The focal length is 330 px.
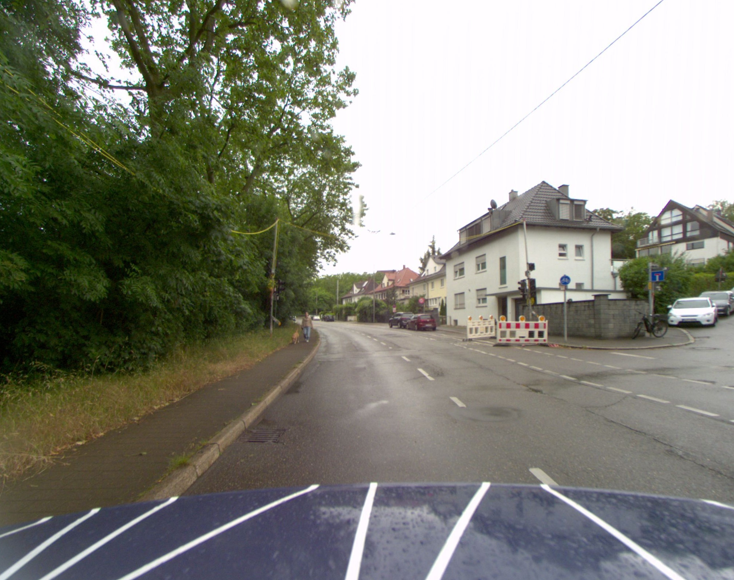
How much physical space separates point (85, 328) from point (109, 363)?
887mm

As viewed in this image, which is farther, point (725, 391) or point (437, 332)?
point (437, 332)

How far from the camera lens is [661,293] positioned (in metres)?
19.8

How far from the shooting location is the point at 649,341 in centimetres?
1345

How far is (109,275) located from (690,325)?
2403cm

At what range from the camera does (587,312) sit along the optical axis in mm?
14719

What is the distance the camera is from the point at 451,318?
34597mm

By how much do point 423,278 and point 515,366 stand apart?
4961cm

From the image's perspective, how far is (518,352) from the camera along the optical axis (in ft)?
41.7

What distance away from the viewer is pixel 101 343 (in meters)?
6.41

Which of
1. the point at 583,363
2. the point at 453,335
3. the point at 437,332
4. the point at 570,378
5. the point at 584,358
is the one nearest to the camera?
the point at 570,378

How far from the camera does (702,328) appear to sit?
54.9 ft

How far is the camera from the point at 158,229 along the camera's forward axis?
5.86m

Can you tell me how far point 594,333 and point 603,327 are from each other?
1.78 feet

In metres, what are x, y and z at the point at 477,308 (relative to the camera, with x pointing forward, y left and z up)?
(29.43, -9.90, -1.71)

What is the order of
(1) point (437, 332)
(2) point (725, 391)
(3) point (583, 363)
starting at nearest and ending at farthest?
(2) point (725, 391) < (3) point (583, 363) < (1) point (437, 332)

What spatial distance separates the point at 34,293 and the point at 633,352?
1575 cm

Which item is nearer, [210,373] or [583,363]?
[210,373]

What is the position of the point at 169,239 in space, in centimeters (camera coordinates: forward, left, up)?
(618, 356, 89)

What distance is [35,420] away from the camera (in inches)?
152

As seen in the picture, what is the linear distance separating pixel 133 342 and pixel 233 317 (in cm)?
304

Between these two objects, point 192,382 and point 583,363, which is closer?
point 192,382

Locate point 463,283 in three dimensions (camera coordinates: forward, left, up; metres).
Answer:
(32.41, -9.39, 0.55)
